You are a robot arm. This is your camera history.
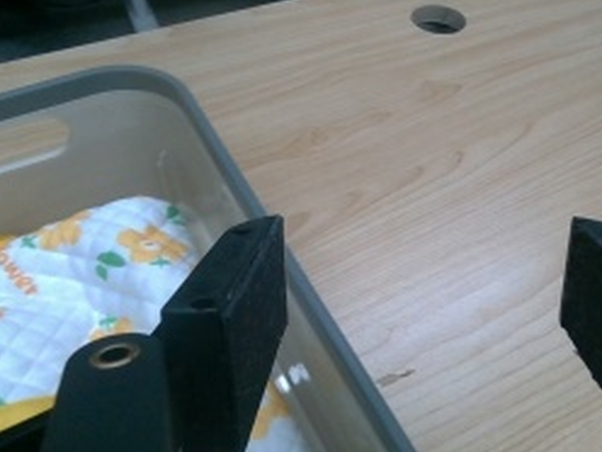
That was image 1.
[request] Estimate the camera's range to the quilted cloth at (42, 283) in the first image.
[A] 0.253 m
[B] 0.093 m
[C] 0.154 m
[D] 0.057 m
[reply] A
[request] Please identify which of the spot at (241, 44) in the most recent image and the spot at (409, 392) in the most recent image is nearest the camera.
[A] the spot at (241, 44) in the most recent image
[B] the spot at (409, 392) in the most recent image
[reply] B
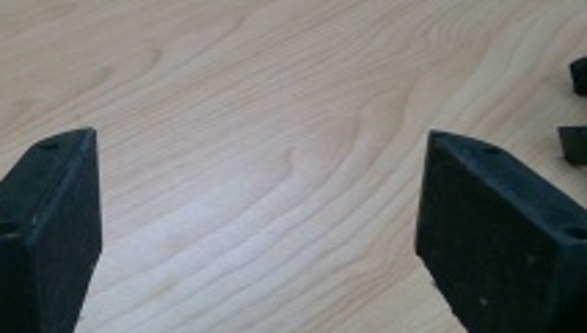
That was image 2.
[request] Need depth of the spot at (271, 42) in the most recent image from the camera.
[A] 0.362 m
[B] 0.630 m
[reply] A
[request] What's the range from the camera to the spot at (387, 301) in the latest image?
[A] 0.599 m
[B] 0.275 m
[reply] B
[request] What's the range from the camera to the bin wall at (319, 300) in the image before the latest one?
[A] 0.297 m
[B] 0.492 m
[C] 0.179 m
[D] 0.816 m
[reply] C
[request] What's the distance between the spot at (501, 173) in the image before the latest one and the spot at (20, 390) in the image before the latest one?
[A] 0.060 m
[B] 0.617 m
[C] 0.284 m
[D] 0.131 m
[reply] C
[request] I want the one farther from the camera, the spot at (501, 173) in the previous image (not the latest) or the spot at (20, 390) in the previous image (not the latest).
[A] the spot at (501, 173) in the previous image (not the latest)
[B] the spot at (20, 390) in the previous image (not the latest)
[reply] A
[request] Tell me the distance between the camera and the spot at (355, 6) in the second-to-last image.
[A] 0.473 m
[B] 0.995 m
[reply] A
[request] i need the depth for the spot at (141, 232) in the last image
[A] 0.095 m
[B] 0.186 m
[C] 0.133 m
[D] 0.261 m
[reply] D
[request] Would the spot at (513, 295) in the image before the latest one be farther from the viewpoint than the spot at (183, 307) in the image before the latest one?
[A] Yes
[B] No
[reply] A
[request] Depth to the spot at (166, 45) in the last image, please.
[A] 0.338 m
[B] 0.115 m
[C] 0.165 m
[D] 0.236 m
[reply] A
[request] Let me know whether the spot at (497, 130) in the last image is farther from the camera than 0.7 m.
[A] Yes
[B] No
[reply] B
